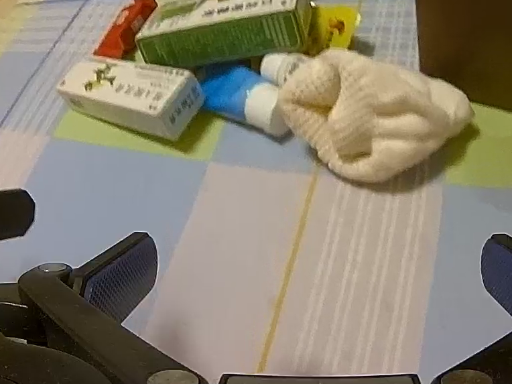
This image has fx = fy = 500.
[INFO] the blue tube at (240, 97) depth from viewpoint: 31.9cm
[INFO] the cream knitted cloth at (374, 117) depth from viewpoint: 26.6cm
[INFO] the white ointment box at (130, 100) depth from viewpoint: 31.8cm
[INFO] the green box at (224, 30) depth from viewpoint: 32.3cm
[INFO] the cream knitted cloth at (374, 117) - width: 9.5cm
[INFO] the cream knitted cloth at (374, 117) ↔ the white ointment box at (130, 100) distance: 16.4cm
